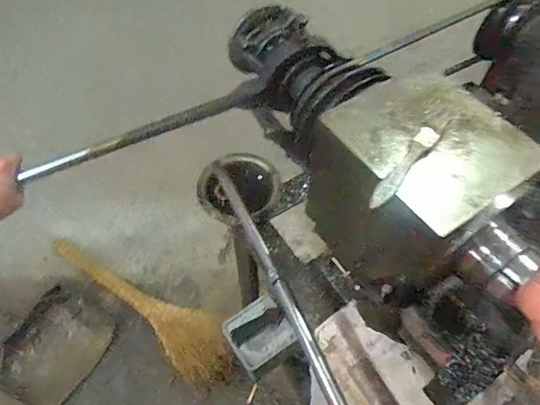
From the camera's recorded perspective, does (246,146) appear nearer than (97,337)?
No

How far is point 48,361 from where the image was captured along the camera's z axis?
1.308 meters

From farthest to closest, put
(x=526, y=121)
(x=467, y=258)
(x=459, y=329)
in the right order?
1. (x=526, y=121)
2. (x=459, y=329)
3. (x=467, y=258)

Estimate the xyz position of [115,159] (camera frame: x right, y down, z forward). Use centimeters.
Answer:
(-54.5, -15.3, 152.1)

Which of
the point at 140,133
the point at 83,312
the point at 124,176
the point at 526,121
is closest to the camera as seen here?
the point at 140,133

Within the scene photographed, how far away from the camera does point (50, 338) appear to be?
134.1 cm

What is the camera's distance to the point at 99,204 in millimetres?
1583

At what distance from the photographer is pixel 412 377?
55.9 centimetres

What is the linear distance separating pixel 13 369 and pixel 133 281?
0.417 metres

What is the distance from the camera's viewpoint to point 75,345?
1.350 metres

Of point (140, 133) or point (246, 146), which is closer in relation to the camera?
point (140, 133)

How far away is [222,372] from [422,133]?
105.8cm

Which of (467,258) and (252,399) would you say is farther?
(252,399)

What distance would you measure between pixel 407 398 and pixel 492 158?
1.065 feet

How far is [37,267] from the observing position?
5.140ft

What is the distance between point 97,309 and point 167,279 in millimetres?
239

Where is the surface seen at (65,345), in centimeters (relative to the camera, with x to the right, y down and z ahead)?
(-63.9, 44.8, 134.9)

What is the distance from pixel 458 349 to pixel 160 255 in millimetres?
1205

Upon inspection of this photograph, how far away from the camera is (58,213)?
1.512 meters

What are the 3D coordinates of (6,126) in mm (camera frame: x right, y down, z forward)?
(-353, -102, 576)

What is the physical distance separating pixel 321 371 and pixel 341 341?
7.04 inches

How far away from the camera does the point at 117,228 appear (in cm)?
164.0

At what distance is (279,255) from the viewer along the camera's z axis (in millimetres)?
709
